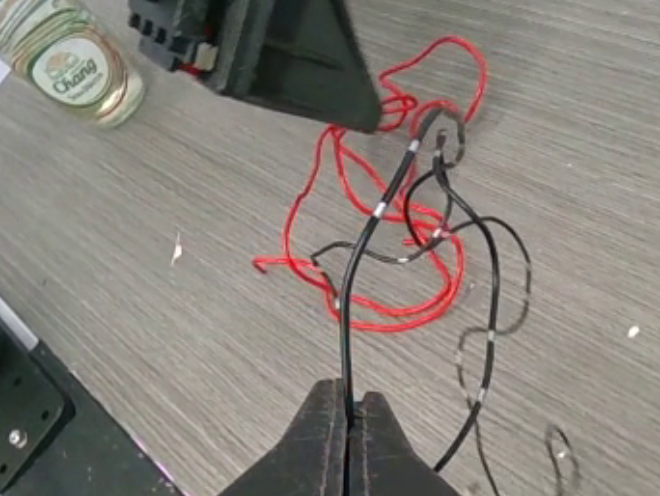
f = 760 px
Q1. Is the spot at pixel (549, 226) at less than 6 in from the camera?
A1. No.

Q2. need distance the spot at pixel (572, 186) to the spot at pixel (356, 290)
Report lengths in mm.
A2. 121 mm.

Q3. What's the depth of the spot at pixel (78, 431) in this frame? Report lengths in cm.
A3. 44.5 cm.

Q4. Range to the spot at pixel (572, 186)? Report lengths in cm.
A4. 36.7 cm.

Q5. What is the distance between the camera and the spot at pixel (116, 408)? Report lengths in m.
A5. 0.439 m.

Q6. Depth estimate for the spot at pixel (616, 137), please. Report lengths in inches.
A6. 14.5 in.

